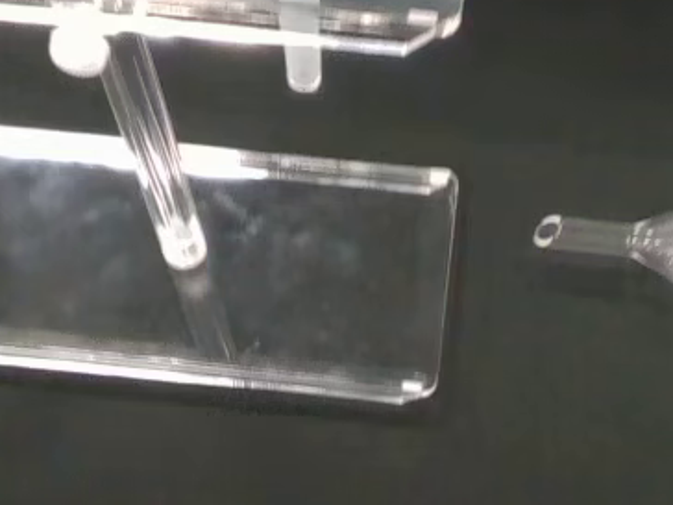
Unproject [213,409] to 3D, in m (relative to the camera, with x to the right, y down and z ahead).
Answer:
(-0.043, 0.055, 0.401)

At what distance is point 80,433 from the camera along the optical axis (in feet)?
1.310

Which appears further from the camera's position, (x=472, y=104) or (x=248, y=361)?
(x=472, y=104)

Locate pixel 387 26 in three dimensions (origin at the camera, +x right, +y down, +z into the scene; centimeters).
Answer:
(1.1, -5.1, 25.0)

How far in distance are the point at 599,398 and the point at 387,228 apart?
10.3 centimetres

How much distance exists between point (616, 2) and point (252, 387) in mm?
239

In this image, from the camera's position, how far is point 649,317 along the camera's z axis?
0.413 meters

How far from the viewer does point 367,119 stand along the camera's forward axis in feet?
1.531

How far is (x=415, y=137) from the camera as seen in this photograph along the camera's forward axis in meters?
0.460

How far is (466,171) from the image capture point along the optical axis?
0.450 metres

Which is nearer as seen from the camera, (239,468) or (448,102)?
(239,468)

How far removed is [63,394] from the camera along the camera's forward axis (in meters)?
0.407

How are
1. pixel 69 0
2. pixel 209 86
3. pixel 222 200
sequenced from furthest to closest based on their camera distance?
pixel 209 86 > pixel 222 200 > pixel 69 0

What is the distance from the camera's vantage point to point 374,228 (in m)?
0.436

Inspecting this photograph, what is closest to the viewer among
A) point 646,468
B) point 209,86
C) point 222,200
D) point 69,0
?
point 69,0

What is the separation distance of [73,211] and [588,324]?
0.203 metres

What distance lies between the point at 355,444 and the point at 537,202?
0.402ft

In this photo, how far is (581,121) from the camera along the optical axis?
461mm

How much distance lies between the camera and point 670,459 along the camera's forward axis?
384 millimetres

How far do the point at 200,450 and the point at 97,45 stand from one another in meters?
0.161

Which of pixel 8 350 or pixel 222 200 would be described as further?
pixel 222 200

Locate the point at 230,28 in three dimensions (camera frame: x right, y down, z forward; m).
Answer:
(-0.024, -0.051, 0.256)

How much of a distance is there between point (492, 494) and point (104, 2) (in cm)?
21.1
